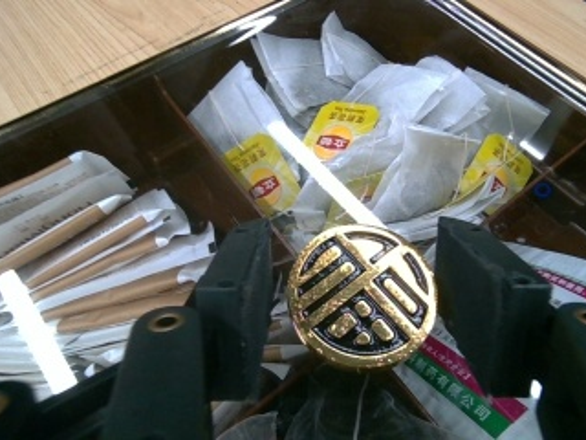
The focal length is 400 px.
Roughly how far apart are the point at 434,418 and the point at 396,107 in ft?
0.34

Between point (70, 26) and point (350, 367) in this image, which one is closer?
point (350, 367)

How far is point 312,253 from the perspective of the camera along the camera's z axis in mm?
92

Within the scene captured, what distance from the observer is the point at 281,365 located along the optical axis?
110mm

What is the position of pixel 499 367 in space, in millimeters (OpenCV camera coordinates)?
(38, 27, 71)

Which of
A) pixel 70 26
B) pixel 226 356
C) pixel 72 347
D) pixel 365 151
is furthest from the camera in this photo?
pixel 70 26

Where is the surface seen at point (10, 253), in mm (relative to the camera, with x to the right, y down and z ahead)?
(-97, 12, 143)

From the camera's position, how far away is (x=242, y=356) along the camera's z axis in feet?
0.24

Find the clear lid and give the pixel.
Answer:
(574, 87)

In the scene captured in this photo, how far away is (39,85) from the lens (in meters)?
0.25

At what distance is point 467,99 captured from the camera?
15.5 cm

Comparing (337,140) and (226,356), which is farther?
(337,140)

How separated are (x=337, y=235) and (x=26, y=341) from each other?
0.325 feet

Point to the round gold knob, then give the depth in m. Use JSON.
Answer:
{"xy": [359, 297], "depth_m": 0.087}

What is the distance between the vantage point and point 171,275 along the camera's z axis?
13.3 cm

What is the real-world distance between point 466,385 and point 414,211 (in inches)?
2.41

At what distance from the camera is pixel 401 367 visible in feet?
0.42

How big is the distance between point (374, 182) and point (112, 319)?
97 mm

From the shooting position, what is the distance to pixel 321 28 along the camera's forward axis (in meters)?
0.19
